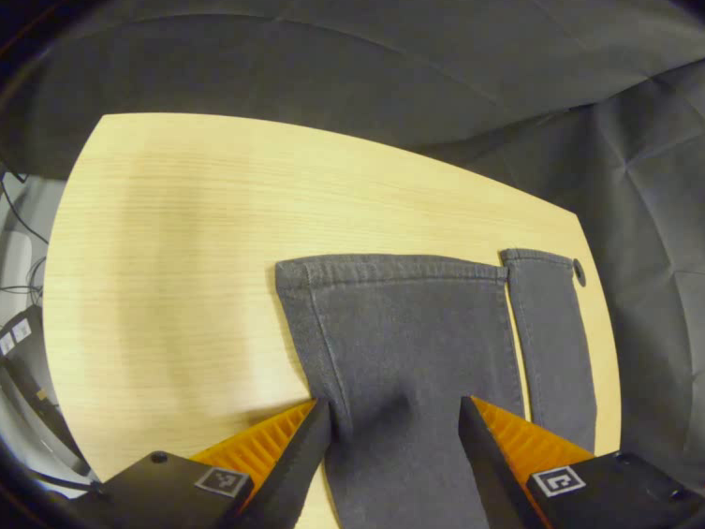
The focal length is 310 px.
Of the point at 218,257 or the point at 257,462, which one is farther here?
the point at 218,257

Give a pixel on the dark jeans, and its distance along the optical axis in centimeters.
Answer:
(431,374), 23.9 centimeters

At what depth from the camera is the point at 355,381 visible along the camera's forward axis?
0.676 feet

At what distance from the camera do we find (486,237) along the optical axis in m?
0.36

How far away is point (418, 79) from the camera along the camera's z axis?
72.4cm

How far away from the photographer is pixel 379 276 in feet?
0.82

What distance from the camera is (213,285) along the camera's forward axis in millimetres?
189

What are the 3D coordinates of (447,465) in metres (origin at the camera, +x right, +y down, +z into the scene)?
(0.080, 0.208, 0.204)

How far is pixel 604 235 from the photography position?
2.433 ft

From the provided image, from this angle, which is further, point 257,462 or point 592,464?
point 257,462

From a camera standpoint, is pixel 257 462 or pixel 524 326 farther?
pixel 524 326

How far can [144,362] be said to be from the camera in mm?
146

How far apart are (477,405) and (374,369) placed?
0.315 feet

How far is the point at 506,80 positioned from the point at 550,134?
418 mm

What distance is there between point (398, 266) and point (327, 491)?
225 millimetres

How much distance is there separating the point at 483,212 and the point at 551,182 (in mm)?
883

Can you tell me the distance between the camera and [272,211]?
0.23m

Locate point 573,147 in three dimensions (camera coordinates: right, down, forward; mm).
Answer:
(851, -547, 861)
